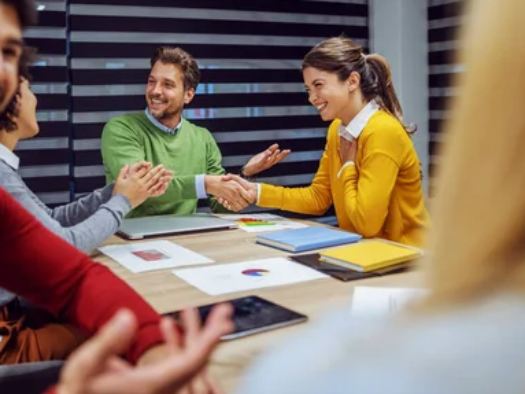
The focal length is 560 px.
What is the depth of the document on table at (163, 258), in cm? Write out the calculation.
Edges: (99, 249), (213, 262)
Physical size ≈ 39.7 cm
Size in the image = √((213 - 99)² + (262 - 249)²) = 115 px
Depth = focal length · physical size / size in the image = 560 · 39.7 / 115 = 193.3 cm
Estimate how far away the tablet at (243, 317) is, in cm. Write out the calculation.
Edges: (163, 314), (307, 318)
Physical size ≈ 33.9 cm
Size in the image = √((307 - 163)² + (318 - 314)²) = 144 px
Depth = focal length · physical size / size in the image = 560 · 33.9 / 144 = 131.8 cm
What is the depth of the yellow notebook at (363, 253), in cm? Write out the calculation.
Edges: (319, 258), (420, 251)
Physical size ≈ 31.8 cm
Size in the image = √((420 - 319)² + (258 - 251)²) = 101 px
Depth = focal length · physical size / size in the image = 560 · 31.8 / 101 = 176.3 cm
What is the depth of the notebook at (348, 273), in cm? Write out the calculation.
Edges: (289, 256), (409, 269)
Physical size ≈ 36.7 cm
Size in the image = √((409 - 289)² + (269 - 256)²) = 121 px
Depth = focal length · physical size / size in the image = 560 · 36.7 / 121 = 169.9 cm
